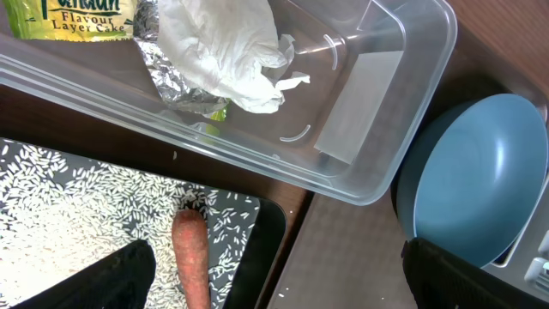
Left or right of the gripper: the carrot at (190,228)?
left

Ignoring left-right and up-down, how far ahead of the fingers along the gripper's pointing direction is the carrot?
9.4 cm

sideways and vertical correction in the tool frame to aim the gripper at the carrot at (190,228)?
left 6.5 cm, down 7.1 cm

